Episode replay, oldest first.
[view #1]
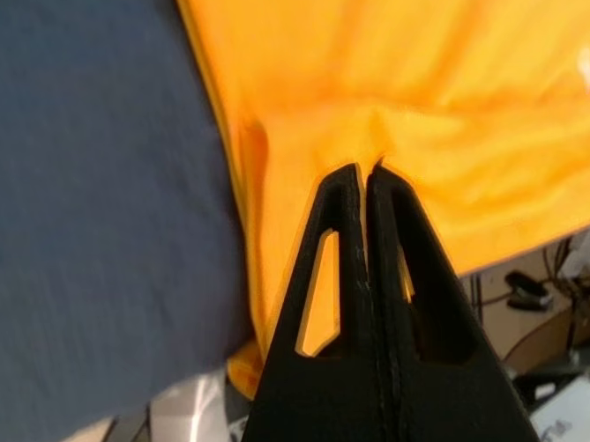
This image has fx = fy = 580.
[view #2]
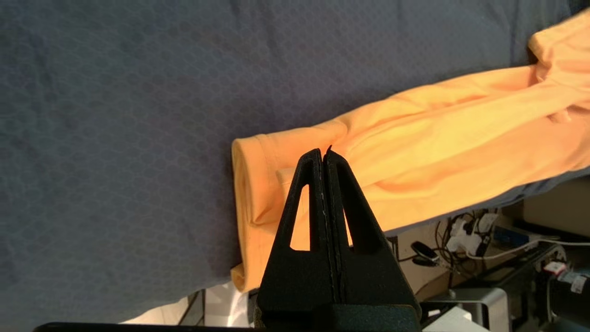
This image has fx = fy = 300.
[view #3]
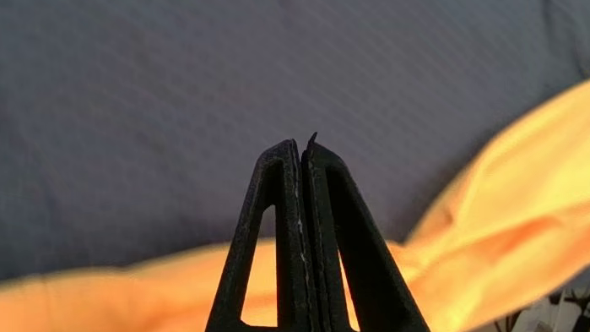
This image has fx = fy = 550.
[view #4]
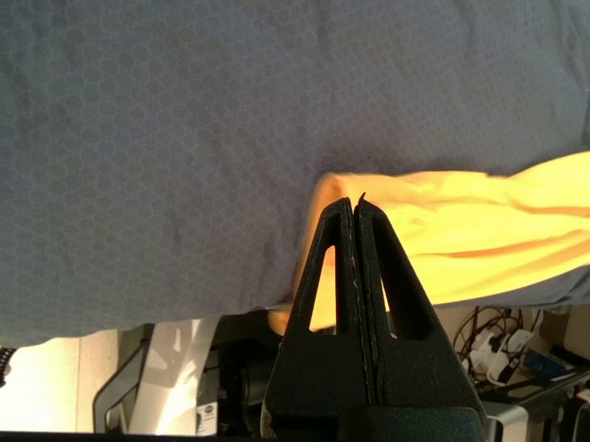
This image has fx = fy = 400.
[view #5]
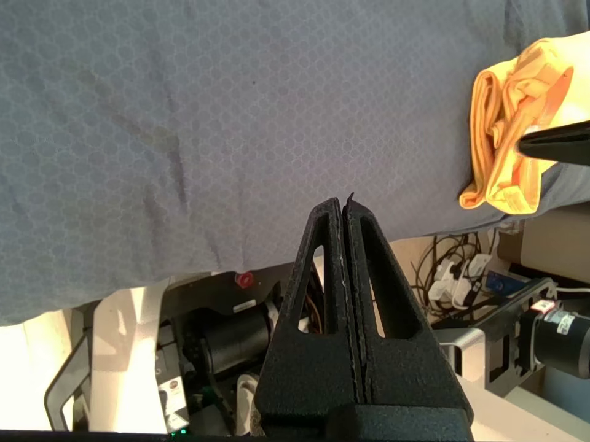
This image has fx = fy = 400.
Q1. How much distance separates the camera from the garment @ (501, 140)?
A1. ~35.1 cm.

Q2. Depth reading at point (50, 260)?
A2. ~20.1 cm.

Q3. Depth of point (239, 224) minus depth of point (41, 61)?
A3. ~9.4 cm.

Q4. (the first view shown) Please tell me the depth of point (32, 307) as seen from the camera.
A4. ~20.8 cm.

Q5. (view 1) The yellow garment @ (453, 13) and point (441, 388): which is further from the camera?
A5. The yellow garment @ (453, 13).

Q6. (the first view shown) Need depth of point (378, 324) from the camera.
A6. ~9.1 cm.

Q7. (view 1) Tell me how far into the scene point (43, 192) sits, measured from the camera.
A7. ~19.4 cm.

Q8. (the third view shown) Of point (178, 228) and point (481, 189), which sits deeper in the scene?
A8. Point (481, 189).

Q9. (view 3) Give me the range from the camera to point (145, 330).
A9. ~19.0 cm.

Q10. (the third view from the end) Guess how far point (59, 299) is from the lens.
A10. ~17.7 cm.

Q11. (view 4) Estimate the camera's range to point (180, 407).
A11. ~58.7 cm.

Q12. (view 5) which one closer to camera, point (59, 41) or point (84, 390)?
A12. Point (59, 41).

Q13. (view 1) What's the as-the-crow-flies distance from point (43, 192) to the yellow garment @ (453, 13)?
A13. ~19.5 cm.

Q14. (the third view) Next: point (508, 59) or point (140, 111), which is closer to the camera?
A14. Point (140, 111).

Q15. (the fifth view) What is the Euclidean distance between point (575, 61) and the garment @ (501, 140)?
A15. ~11.8 cm.

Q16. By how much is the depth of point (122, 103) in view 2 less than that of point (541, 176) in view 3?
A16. 15.3 cm.

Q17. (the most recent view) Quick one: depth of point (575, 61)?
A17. ~37.4 cm.

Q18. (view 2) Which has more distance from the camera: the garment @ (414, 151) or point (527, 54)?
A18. Point (527, 54).

